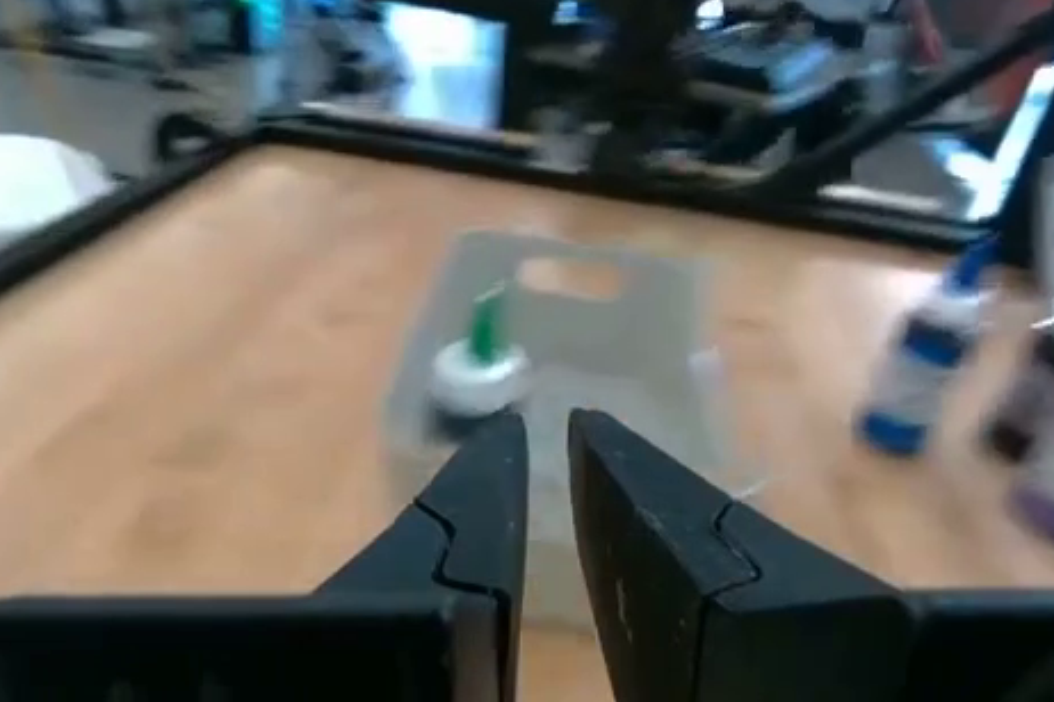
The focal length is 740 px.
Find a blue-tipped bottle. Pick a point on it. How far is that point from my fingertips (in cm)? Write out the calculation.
Where the fingertips would meet: pixel (541, 431), depth ≈ 11.0 cm
Blue-tipped bottle: pixel (941, 327), depth ≈ 36.8 cm
Forward = object depth - fingertip depth = 36.8 - 11.0 = 25.8 cm
Right of the fingertips ≈ 22.5 cm
Down from the fingertips ≈ -0.7 cm
Total distance = sqrt(forward^2 + right^2 + down^2) = sqrt(25.8^2 + 22.5^2 + (-0.7)^2) = 34.2 cm
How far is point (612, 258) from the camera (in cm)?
40.8
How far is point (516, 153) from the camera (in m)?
0.75
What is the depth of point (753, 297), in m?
0.55
